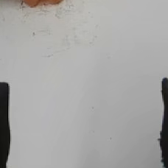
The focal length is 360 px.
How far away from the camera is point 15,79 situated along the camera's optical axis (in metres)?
0.35

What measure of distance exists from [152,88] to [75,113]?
75 mm

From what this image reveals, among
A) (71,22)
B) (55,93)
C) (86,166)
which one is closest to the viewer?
(86,166)

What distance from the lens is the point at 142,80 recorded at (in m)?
0.35

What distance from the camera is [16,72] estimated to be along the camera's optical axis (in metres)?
0.35

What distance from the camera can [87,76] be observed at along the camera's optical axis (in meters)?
0.35

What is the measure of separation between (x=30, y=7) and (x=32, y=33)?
35 millimetres

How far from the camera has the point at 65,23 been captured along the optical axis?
0.38 m

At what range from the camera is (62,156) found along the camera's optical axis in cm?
31.9

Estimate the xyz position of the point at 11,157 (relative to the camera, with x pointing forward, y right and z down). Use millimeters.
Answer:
(319, -61, 62)

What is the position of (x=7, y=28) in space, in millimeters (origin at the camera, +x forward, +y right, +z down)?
(380, -81, -59)

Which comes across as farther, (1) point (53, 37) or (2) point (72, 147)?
(1) point (53, 37)

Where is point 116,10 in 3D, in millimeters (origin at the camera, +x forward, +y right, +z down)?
(386, 35, -79)

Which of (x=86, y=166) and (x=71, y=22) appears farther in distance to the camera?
(x=71, y=22)

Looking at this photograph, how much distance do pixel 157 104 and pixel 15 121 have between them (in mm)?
130

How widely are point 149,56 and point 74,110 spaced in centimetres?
9.3

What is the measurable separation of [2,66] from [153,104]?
0.492ft

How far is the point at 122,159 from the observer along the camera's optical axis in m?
0.32

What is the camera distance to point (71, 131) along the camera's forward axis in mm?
328

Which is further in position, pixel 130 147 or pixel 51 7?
pixel 51 7

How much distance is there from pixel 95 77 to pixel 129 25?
0.07 metres

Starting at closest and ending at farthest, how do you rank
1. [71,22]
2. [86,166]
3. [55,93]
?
[86,166] < [55,93] < [71,22]

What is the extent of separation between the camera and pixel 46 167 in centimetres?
31.5
